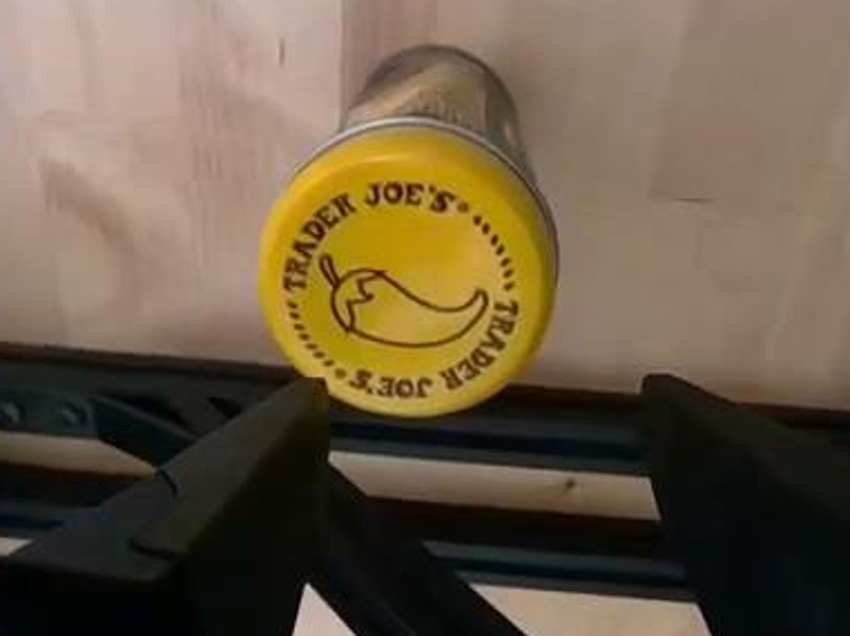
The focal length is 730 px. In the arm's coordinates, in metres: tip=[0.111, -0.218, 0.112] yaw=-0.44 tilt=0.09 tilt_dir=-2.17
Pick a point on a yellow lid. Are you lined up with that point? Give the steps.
Yellow lid: at (407, 295)
Spot straight below the gripper: (470, 374)
Gap right in the image ~ -0.010 m
Gap up in the image ~ 0.013 m
Image right, in the arm's axes = (cos(yaw), sin(yaw)) = (cos(-0.44), sin(-0.44)) = (0.905, -0.426)
Image up, in the arm's axes = (-sin(yaw), cos(yaw)) = (0.426, 0.905)
Move = gap right * image right + gap up * image up = -0.010 * (0.905, -0.426) + 0.013 * (0.426, 0.905) = (-0.004, 0.016) m
Goal = tip + move = (0.111, -0.218) + (-0.004, 0.016) = (0.107, -0.202) m
Distance to move = sqrt((-0.004)**2 + 0.016**2) = 0.016 m
Lined up (within 0.02 m)? 0.016 < 0.02, so yes
